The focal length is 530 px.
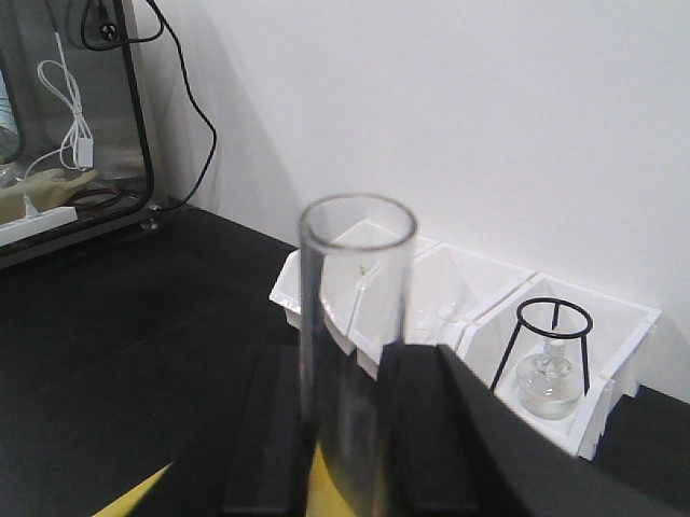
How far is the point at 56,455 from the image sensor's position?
24.26 inches

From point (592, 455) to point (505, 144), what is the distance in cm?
39.1

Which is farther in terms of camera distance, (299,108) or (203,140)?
(203,140)

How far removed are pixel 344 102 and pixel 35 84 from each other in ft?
1.942

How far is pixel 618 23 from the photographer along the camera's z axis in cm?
58.1

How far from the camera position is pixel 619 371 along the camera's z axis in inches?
22.71

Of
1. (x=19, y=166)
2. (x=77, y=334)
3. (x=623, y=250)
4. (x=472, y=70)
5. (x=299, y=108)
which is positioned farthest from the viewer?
(x=19, y=166)

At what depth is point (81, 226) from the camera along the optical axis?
1105 millimetres

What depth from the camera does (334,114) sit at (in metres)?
0.911

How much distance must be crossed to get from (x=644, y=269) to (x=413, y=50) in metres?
0.423

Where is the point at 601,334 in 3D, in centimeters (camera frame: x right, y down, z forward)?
(32.3, 11.7, 67.8)

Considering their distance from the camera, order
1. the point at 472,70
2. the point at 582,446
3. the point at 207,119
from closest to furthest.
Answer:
the point at 582,446
the point at 472,70
the point at 207,119

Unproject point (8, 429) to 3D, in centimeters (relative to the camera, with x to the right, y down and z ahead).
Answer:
(-41.0, 22.8, 65.2)

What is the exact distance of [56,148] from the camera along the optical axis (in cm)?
105.8

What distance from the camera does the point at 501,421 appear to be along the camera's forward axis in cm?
8.7

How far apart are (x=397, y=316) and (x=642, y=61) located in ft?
1.986

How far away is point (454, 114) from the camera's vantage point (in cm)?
75.4

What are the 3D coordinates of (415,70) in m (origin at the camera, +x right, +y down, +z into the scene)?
(0.102, -0.249, 0.774)

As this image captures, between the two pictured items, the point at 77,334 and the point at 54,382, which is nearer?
the point at 54,382

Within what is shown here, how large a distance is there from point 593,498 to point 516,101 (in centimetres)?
68.3

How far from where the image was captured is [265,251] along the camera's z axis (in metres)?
1.095

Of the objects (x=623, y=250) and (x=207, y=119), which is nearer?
(x=623, y=250)

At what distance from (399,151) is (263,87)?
0.331 m
